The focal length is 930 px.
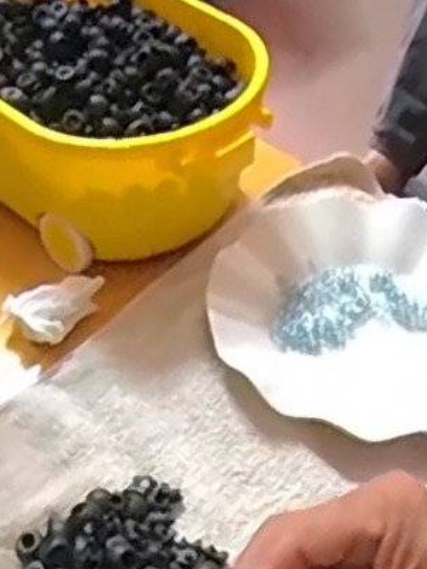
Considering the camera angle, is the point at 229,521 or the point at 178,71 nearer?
the point at 229,521

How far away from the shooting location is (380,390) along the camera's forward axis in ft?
1.664

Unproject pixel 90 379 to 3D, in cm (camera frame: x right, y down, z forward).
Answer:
(-6.9, 5.3, 51.2)

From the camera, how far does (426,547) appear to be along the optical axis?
332 millimetres

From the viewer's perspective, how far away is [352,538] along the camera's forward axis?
0.341 m

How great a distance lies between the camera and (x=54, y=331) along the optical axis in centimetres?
52.2

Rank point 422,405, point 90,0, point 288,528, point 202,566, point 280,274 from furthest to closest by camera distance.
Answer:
point 90,0 > point 280,274 > point 422,405 > point 202,566 > point 288,528

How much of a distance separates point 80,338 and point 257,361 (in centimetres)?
11.0

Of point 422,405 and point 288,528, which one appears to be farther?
point 422,405

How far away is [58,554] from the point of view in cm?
41.7

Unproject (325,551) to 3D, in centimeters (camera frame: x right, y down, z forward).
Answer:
(4.3, 10.1, 34.4)

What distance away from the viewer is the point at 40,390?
509 mm

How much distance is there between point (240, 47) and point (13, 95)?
0.465 feet

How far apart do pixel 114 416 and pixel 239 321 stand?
9.2 cm

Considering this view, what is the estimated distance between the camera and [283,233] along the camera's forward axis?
1.924 feet

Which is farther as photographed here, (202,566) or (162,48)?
(162,48)

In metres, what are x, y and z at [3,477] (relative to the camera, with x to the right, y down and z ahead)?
(-0.108, 0.099, 0.467)

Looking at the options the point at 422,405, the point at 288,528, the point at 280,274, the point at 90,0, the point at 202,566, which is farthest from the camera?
the point at 90,0

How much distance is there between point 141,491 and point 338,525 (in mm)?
141

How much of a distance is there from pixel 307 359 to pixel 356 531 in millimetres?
197

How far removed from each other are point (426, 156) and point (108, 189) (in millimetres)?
897

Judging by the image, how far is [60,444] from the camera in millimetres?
483

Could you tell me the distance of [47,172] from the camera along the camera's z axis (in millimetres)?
534
